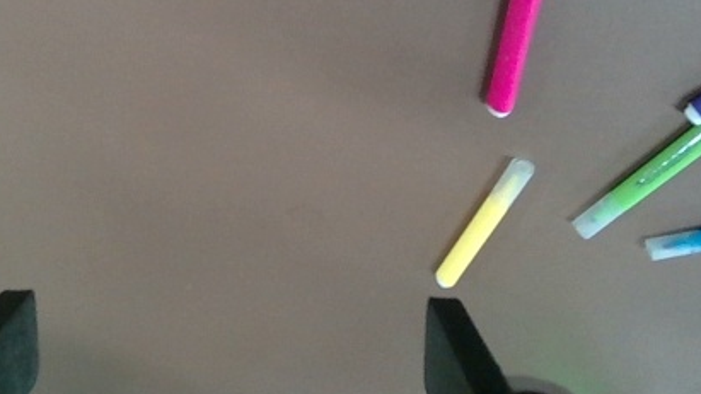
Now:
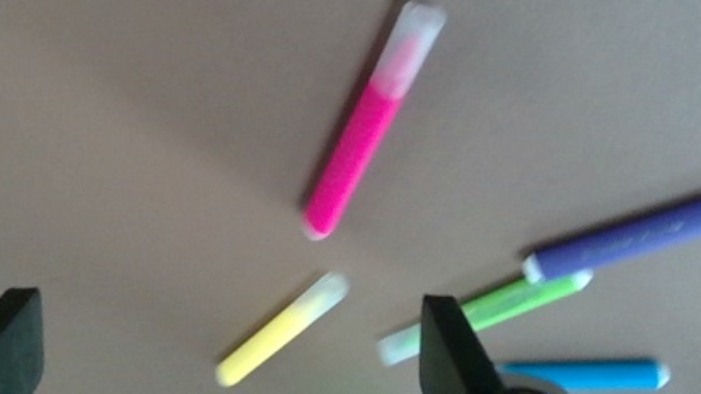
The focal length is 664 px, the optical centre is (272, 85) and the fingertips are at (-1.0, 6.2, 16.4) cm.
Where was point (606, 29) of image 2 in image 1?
out of view
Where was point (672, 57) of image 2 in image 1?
out of view
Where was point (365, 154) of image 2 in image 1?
[527, 30]
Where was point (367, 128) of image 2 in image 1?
[524, 7]
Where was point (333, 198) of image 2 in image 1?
[508, 76]
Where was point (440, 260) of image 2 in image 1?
[611, 123]
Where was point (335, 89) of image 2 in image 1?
out of view
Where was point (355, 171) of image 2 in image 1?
[521, 48]
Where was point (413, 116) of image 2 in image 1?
out of view
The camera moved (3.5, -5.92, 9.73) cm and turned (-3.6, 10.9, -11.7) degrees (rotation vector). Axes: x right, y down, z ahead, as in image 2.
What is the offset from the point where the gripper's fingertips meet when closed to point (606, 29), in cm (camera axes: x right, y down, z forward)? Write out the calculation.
Match in image 1: out of view, so can't triangulate
Depth ~ 24.1 cm
Right of the camera = (x - centre x) * depth / focal length = (606 - 272) * 24.1 / 664 = 12.1 cm
Down from the camera = (y - centre y) * depth / focal length = (29 - 85) * 24.1 / 664 = -2.0 cm
From the fingertips = (right, down, depth) - fingertips = (12.1, -2.0, 24.1) - (-1.0, 6.2, 16.4) = (13.1, -8.2, 7.7) cm
If I closed now, would that point be between the fingertips? no
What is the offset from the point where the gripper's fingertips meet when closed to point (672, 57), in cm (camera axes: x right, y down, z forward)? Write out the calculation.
Match in image 1: out of view, so can't triangulate
Depth ~ 24.9 cm
Right of the camera ~ 15.2 cm
Down from the camera ~ -1.1 cm
From the fingertips = (right, down, depth) - fingertips = (15.2, -1.1, 24.9) - (-1.0, 6.2, 16.4) = (16.2, -7.3, 8.5) cm
If I closed now, would that point be between the fingertips? no
